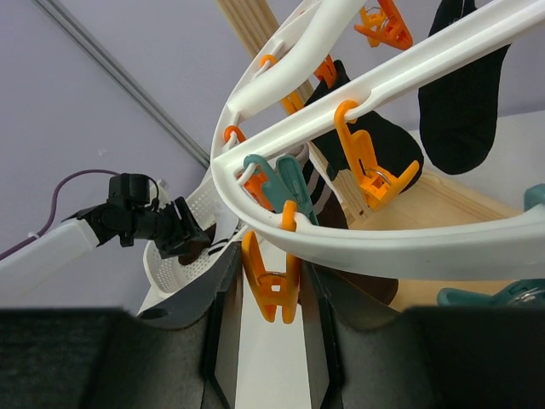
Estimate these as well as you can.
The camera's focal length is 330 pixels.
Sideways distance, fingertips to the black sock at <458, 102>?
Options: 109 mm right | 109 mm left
109 mm right
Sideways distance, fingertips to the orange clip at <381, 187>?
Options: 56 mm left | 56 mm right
56 mm right
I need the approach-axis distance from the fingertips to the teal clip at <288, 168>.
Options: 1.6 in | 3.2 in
1.6 in
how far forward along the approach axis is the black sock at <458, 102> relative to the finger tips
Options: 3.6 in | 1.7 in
3.6 in
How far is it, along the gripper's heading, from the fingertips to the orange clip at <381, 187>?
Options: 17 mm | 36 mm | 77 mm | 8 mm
36 mm
